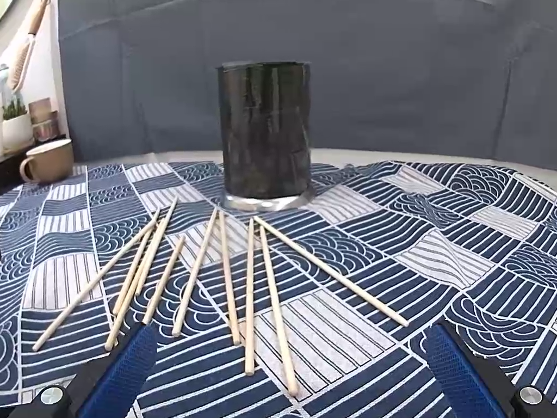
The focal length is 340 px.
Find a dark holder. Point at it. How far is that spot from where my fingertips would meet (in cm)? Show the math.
Where the fingertips would meet: pixel (289, 323), depth ~ 12.9 cm
Dark holder: pixel (266, 135), depth ~ 34.6 cm
Forward = object depth - fingertip depth = 34.6 - 12.9 = 21.7 cm
Right of the fingertips ~ -2.3 cm
Down from the fingertips ~ -13.7 cm
Total distance = sqrt(forward**2 + right**2 + down**2) = sqrt(21.7**2 + (-2.3)**2 + (-13.7)**2) = 25.8 cm
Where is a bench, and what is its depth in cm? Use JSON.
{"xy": [533, 282], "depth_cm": 23.0}
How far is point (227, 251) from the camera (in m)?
0.287
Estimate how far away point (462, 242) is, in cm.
30.0
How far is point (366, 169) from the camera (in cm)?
51.1
